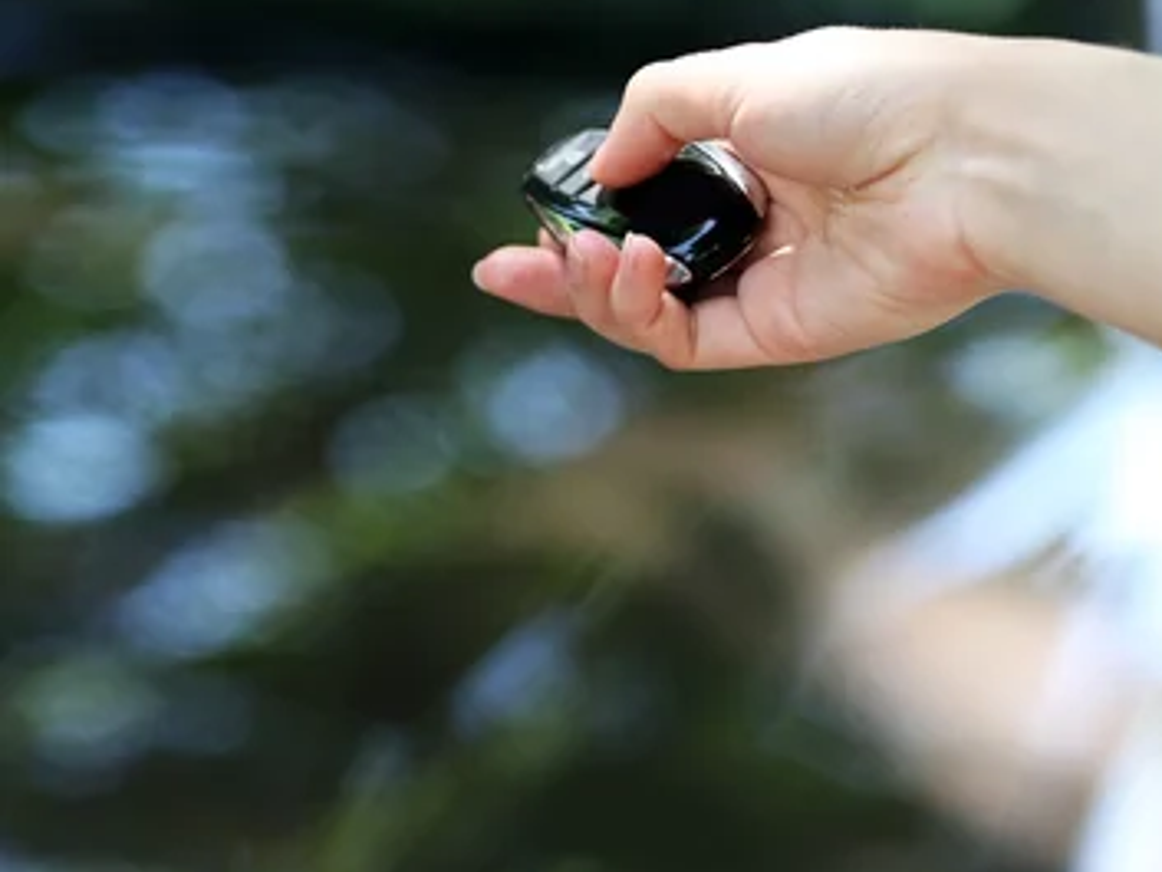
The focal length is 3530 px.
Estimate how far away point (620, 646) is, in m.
1.036
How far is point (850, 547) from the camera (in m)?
1.090
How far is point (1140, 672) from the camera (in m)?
1.043
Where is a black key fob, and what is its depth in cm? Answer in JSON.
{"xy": [660, 205], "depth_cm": 81.7}
